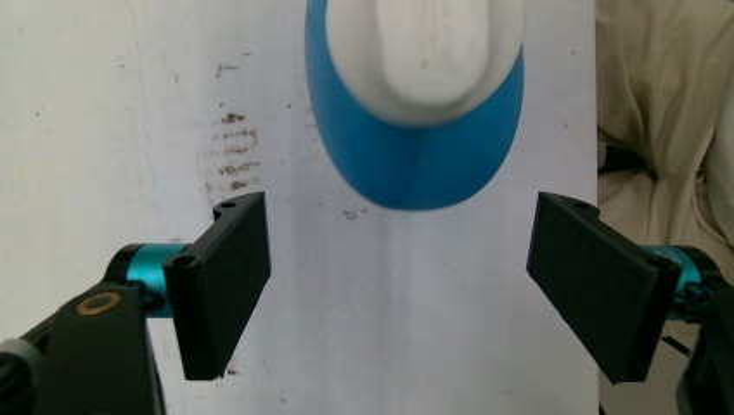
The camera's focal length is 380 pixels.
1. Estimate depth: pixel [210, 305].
7.4cm
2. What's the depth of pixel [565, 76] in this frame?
23.5cm
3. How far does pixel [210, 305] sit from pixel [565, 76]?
24.7cm
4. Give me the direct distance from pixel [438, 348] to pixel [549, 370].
7.6cm
